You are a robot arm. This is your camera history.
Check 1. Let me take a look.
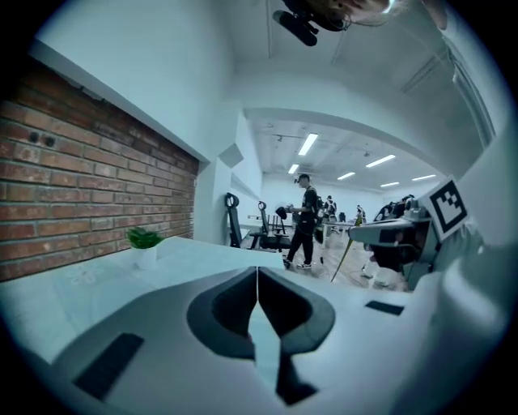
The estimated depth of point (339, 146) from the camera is 292 centimetres.
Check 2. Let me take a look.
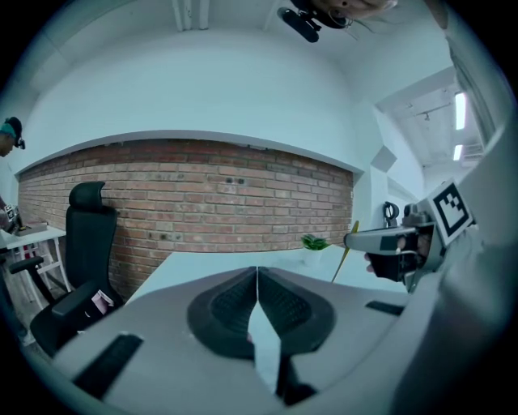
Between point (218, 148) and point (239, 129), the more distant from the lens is point (218, 148).
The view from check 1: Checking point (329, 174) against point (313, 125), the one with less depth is point (313, 125).
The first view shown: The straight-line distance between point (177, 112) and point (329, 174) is 497 centimetres.
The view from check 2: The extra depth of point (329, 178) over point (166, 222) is 30 centimetres.
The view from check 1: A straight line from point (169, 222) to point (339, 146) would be 410 centimetres long.
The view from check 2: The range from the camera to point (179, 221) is 62 centimetres.
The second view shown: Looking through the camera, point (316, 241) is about 56 centimetres away.
